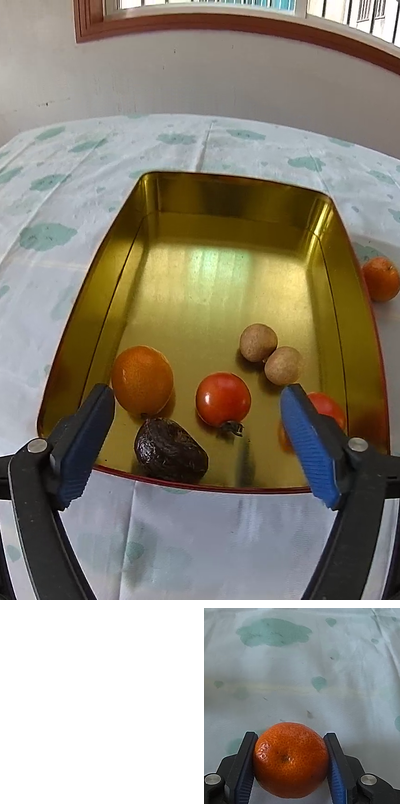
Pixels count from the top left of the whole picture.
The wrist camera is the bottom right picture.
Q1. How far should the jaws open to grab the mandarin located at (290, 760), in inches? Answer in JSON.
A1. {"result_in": 1.4}

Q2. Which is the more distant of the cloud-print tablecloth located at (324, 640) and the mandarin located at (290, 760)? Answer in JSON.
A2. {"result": "cloud-print tablecloth"}

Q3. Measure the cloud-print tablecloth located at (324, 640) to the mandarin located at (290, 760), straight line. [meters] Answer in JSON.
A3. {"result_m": 0.133}

